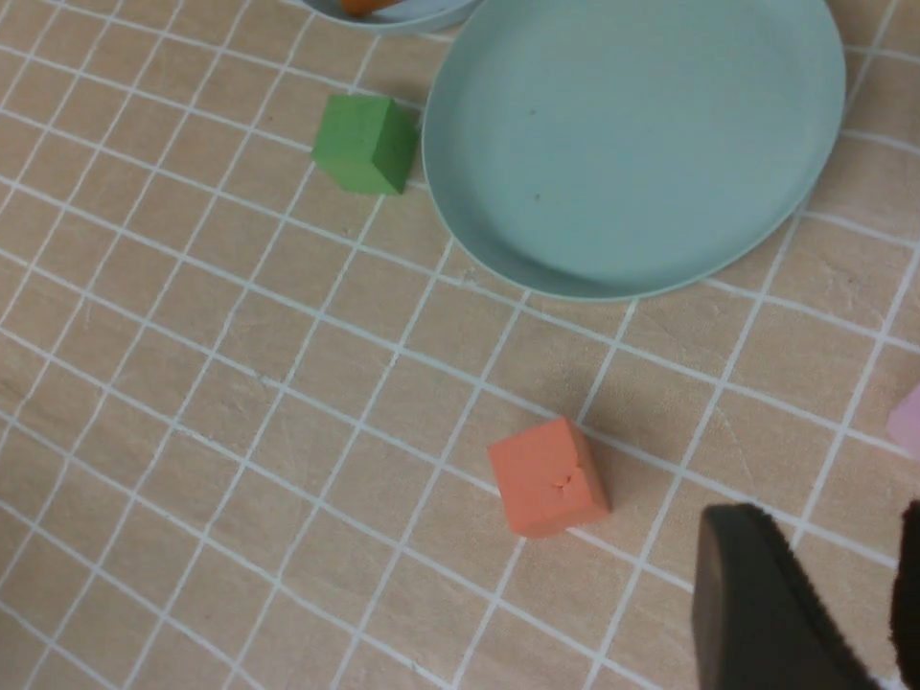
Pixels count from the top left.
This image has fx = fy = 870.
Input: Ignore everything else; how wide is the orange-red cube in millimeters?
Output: 38
